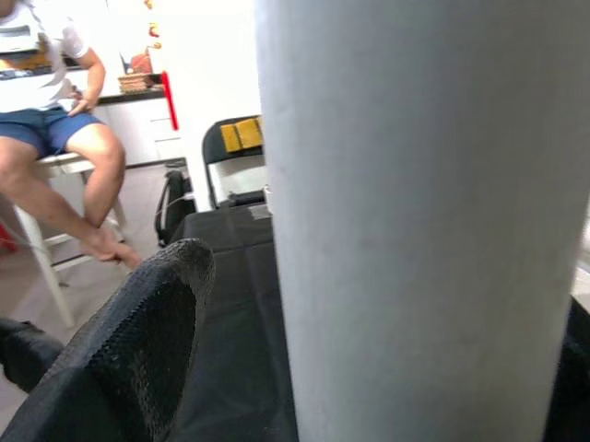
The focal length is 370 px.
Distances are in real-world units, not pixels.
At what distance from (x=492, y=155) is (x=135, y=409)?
6.7 centimetres

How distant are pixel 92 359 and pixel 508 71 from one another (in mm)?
73

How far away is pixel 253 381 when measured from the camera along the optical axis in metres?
0.263

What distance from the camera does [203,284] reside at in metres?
0.089

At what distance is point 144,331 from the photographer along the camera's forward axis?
0.062 m

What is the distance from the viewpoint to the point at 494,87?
52mm

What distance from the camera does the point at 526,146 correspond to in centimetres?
4.2

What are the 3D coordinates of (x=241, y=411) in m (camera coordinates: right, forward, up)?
(-0.037, 0.241, -0.124)

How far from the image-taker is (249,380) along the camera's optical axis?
0.264m

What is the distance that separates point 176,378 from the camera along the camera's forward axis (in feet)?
0.234

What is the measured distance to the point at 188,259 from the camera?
0.274 ft

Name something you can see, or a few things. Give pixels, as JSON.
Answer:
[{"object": "person", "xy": [55, 138]}, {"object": "dark folding chair", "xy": [214, 145]}]

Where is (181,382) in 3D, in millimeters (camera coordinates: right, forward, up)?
(-23, 74, -32)
